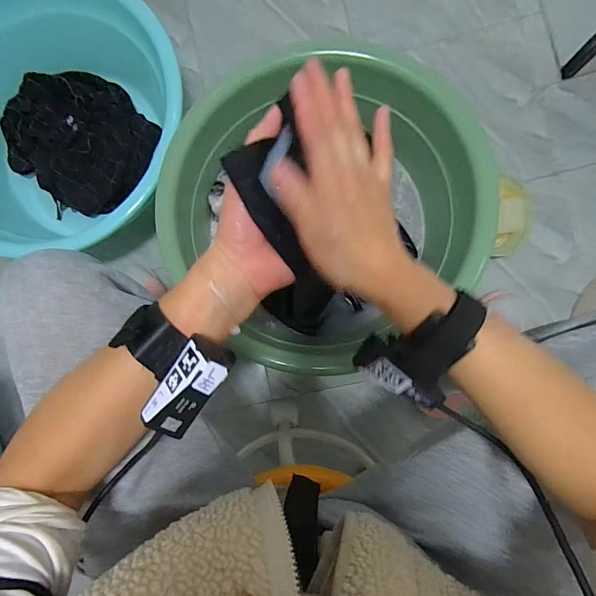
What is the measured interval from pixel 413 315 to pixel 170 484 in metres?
0.264

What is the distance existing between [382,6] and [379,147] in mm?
699

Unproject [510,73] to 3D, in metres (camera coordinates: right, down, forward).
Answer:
(0.397, -0.420, 0.816)

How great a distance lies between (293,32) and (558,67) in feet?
1.667

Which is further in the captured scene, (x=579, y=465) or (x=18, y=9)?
(x=18, y=9)

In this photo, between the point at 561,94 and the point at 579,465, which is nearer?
the point at 579,465

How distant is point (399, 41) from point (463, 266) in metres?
0.525

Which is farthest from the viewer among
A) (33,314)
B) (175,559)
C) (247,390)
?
(247,390)

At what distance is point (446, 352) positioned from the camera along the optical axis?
289mm

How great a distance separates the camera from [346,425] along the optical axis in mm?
721

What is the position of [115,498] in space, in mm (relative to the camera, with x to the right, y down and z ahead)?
(-155, 170, 295)

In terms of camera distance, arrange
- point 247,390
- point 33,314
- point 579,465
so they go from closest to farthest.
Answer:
1. point 579,465
2. point 33,314
3. point 247,390

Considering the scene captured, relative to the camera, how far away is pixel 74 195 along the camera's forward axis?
0.745 meters

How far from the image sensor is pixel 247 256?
0.884ft

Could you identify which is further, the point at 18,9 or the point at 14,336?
the point at 18,9

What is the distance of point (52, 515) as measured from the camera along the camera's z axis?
0.221 meters

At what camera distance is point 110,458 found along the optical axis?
10.22 inches

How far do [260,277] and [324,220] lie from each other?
59mm

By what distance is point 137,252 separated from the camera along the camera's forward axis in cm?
76.1

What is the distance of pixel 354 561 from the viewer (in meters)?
0.225

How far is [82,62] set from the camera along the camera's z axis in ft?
2.455

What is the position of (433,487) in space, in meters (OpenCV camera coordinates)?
(0.126, 0.182, 0.362)

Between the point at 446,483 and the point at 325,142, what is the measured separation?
1.024 feet
